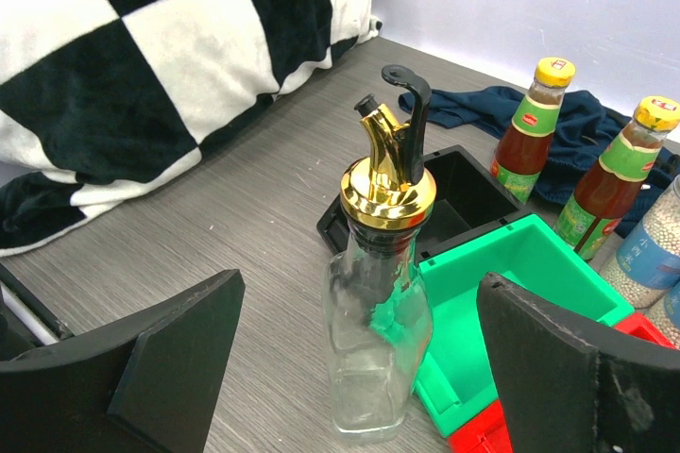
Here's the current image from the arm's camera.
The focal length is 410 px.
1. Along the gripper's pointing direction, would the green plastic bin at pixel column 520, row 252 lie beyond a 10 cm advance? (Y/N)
Y
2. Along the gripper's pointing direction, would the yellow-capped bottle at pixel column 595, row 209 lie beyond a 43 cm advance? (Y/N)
N
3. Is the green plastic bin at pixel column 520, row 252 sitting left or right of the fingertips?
right
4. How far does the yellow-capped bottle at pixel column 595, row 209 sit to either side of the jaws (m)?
right by 0.225
